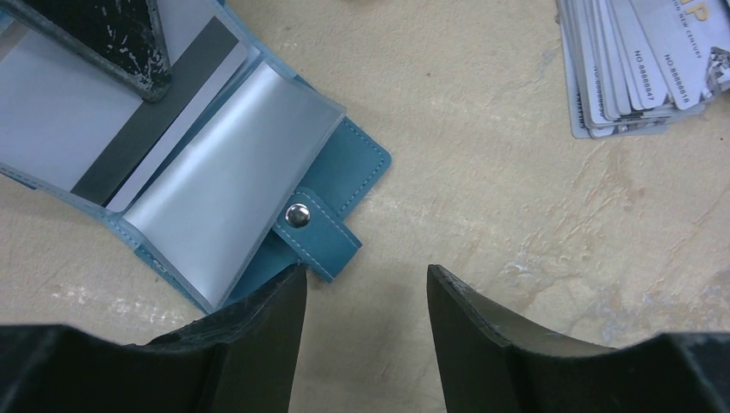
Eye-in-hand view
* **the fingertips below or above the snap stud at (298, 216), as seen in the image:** below
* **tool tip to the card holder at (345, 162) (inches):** 2
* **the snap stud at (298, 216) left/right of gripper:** left
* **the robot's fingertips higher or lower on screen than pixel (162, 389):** higher
